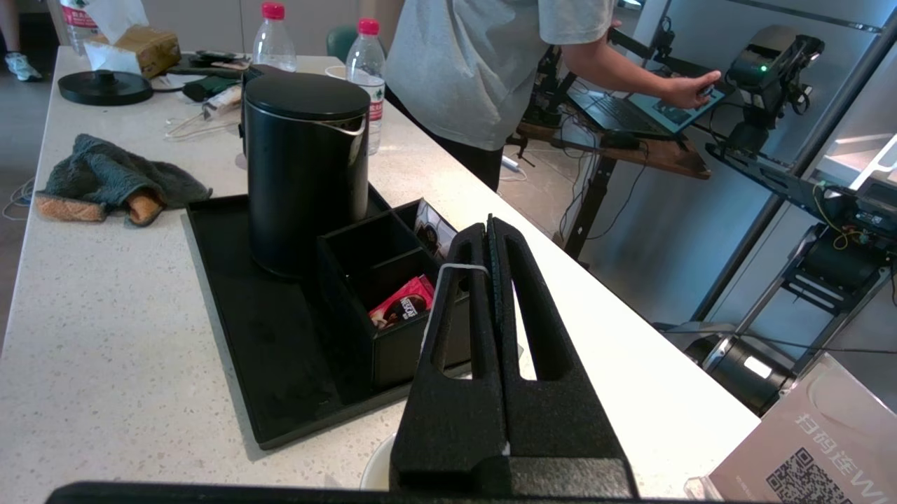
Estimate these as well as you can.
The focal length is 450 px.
[request] Would a person facing the camera need to reach to their left to get the black tray @ 303,372?
A. yes
B. no
[reply] B
[request] Poking the matte black kettle so it moves toward the image's vertical centre line: left or right side?
A. left
B. right
[reply] A
